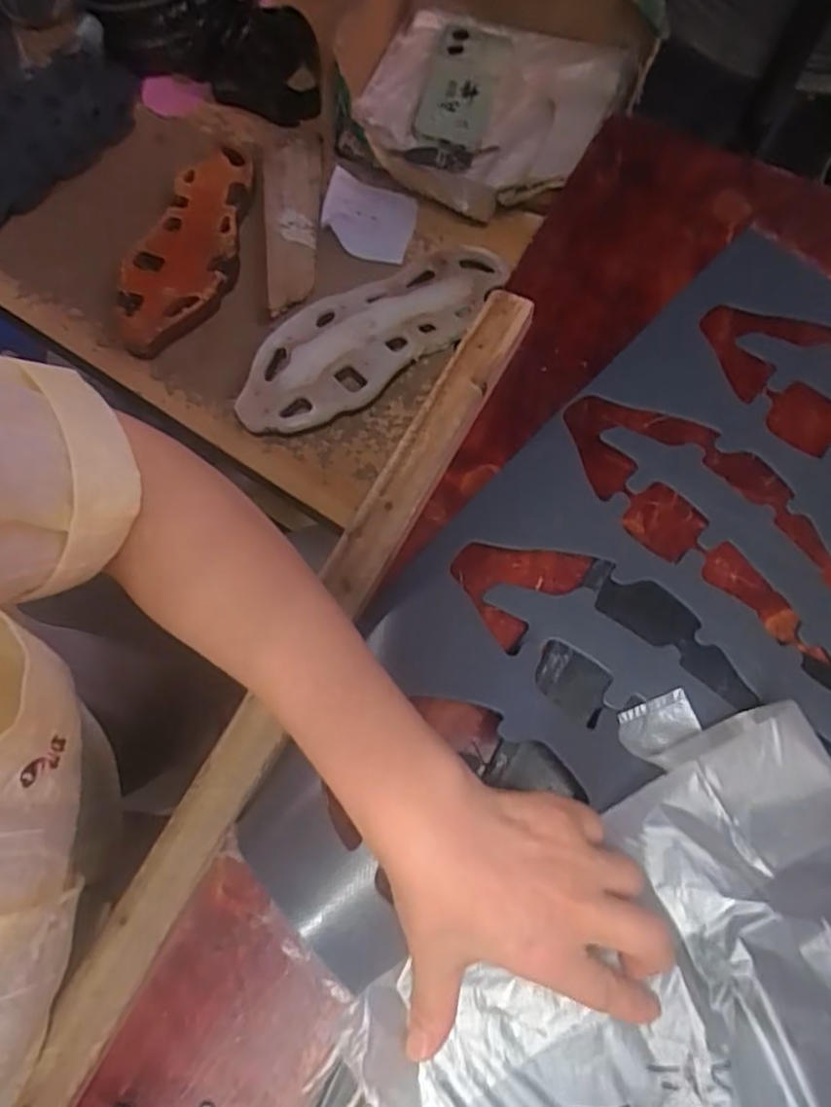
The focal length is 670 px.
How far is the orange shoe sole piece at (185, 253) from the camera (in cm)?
68.4
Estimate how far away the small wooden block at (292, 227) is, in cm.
69.3
